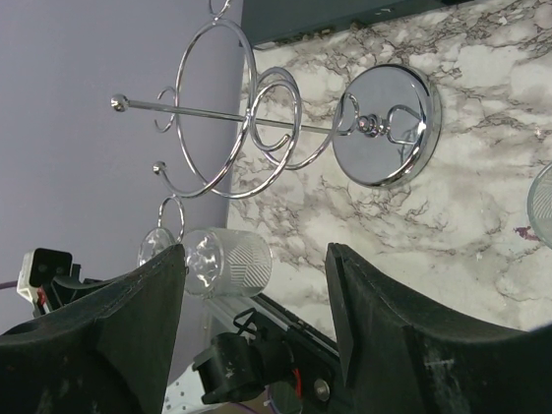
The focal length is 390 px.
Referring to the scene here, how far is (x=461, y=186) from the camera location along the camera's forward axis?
39.1 cm

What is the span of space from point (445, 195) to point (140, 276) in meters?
0.369

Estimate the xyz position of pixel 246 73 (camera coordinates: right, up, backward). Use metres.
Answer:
(-0.055, 0.250, -0.717)

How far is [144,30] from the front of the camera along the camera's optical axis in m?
0.654

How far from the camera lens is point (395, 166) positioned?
432 millimetres

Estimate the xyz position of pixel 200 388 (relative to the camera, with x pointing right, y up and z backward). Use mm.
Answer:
(-102, -246, -518)

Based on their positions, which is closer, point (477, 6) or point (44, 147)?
point (477, 6)

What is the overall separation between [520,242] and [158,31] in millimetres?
632

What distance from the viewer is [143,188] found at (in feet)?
2.333

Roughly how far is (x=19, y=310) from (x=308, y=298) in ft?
1.574

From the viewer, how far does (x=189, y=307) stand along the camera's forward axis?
0.833m

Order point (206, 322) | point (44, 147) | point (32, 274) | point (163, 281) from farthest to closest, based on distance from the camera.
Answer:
point (206, 322), point (44, 147), point (32, 274), point (163, 281)

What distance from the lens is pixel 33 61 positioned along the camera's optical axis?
1.881 ft

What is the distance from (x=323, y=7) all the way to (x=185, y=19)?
12.34 inches

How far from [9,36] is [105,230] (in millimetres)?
332

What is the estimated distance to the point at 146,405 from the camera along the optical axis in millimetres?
100

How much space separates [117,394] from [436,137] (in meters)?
0.402

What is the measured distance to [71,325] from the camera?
76mm

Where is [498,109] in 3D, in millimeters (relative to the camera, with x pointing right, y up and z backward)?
(210, 92, -362)

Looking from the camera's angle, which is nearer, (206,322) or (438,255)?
(438,255)

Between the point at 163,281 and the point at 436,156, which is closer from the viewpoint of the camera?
the point at 163,281

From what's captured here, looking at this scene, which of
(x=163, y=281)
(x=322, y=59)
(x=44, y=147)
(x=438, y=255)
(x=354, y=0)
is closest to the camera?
(x=163, y=281)

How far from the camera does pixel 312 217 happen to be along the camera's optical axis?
0.571 metres
